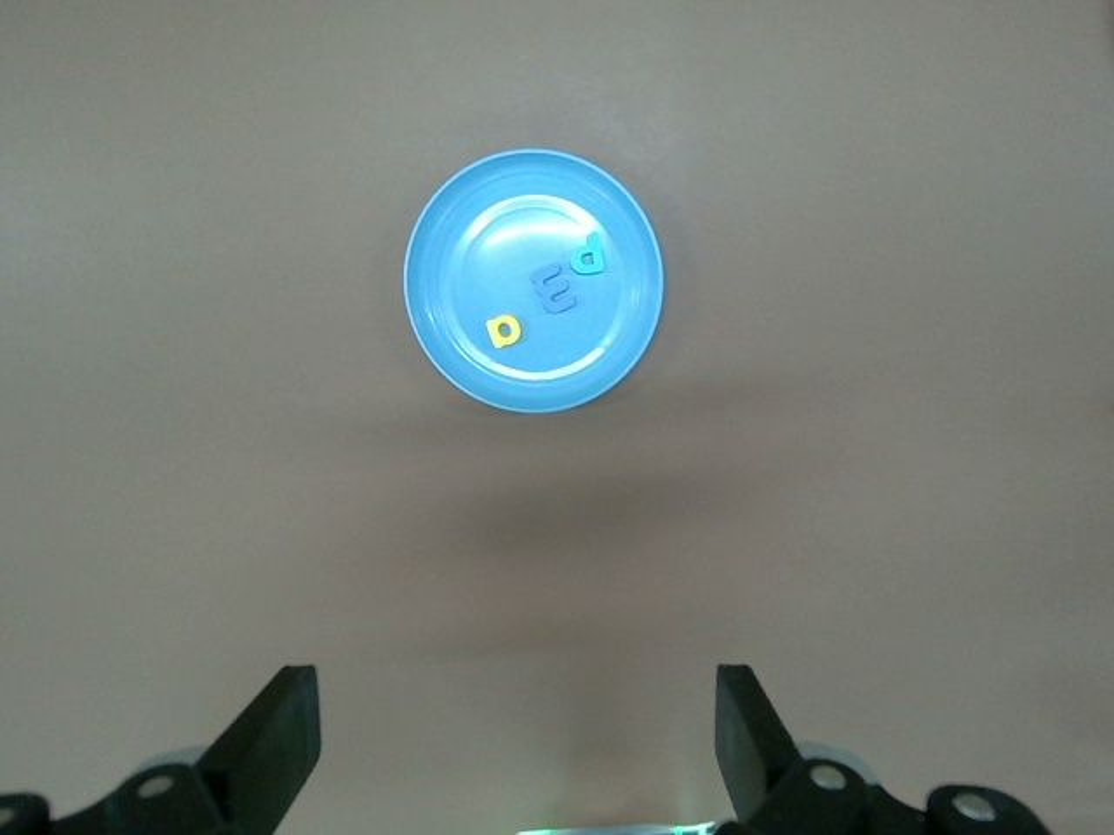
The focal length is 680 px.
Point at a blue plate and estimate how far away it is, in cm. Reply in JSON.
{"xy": [535, 277], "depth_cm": 52.6}
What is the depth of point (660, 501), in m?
0.575
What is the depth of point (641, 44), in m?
0.493
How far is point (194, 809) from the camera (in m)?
0.097
